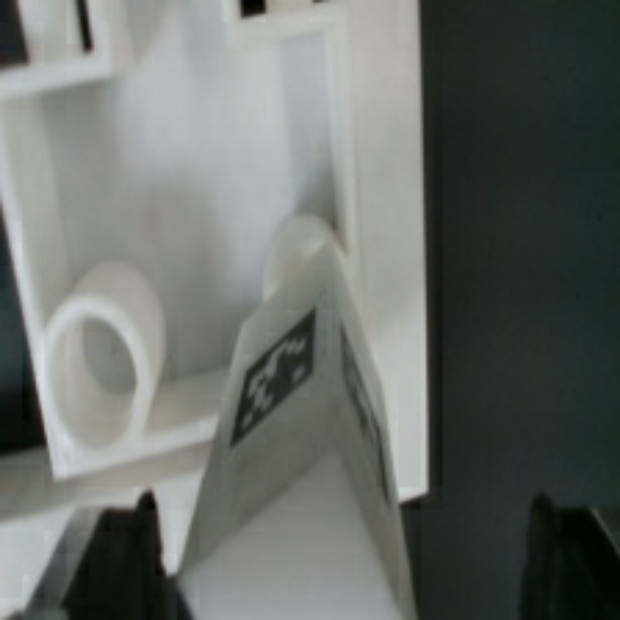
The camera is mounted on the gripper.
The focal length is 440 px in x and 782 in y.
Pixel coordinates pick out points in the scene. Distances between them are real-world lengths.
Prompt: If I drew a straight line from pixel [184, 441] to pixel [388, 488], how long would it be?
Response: 0.078 metres

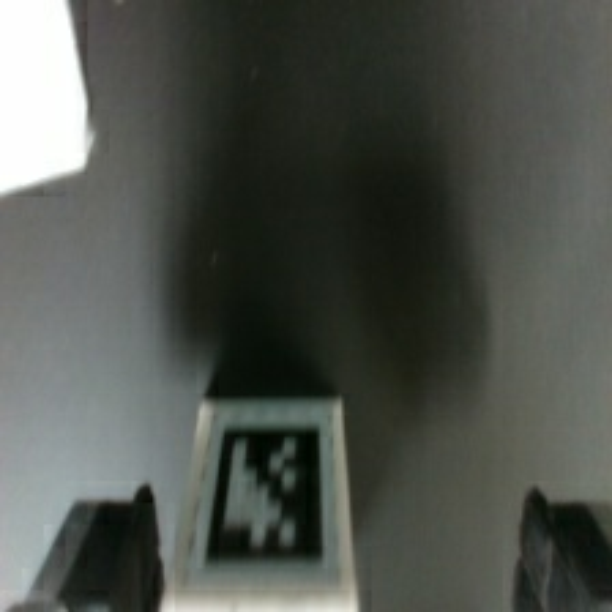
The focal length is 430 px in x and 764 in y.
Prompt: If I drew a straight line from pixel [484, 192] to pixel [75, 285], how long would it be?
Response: 0.081 metres

